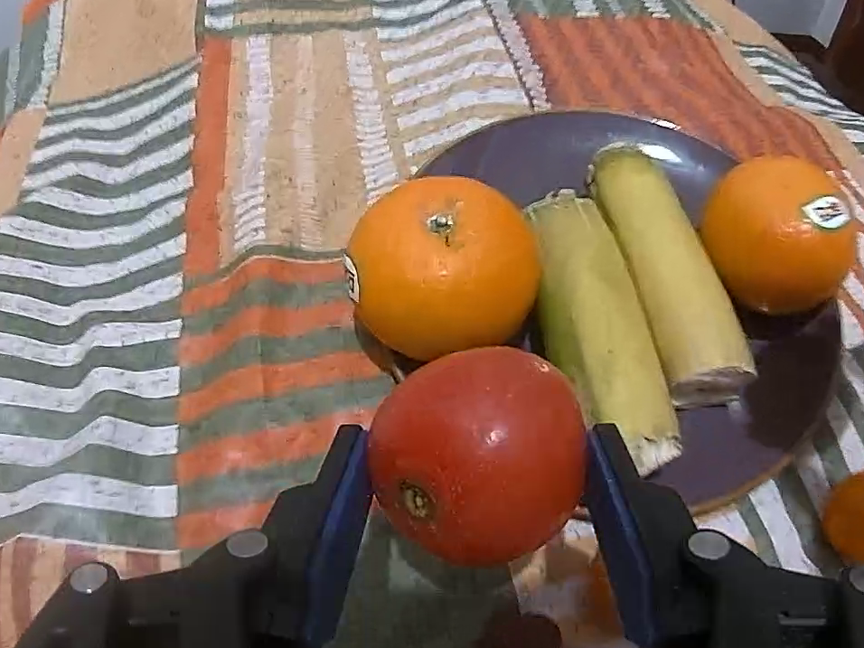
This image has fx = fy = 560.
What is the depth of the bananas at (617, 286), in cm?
20.9
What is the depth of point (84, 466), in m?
0.159
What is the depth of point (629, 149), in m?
0.227
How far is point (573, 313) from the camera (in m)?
0.177
